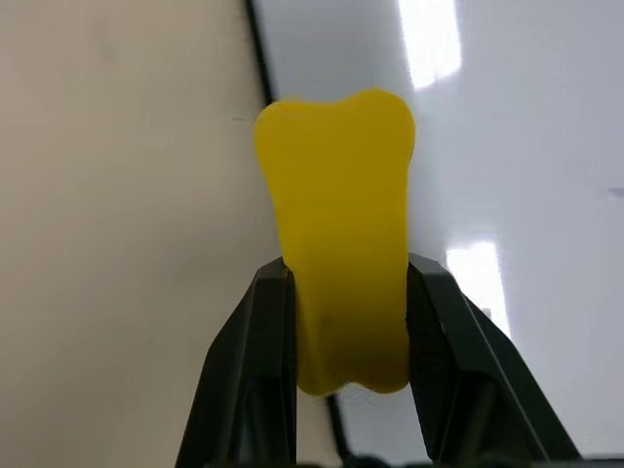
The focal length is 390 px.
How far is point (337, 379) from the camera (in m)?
0.081
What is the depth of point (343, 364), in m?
0.080
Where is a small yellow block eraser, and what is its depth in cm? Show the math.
Location: (334, 160)
Edges: (331, 104), (367, 387)
Apparent span = √((367 - 331)² + (387 - 104)²) = 285 px
Physical span ≈ 5.9 cm
Depth = focal length × physical span / apparent span = 390 × 5.9 / 285 = 8.1 cm
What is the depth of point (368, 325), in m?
0.079
